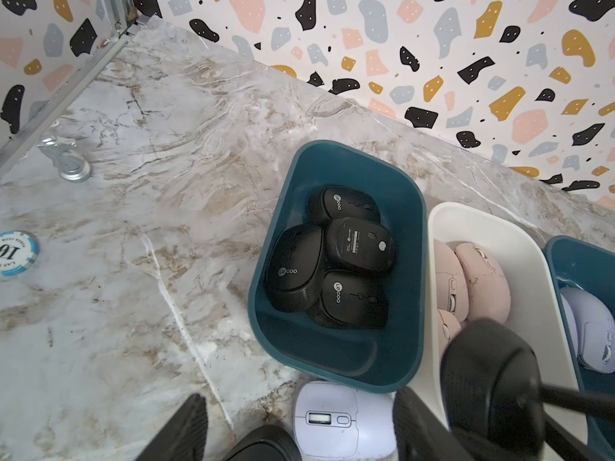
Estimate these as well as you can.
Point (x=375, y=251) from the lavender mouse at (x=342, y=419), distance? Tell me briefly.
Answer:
They're about 6.4 inches apart.
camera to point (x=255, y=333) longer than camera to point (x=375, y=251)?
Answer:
No
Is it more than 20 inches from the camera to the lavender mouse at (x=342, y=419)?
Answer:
No
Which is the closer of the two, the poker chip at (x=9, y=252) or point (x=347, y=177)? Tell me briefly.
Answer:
The poker chip at (x=9, y=252) is nearer.
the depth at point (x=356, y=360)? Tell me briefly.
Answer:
I'd estimate 11.6 inches.
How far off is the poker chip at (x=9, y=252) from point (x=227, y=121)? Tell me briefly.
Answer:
Best guess: 10.8 inches.
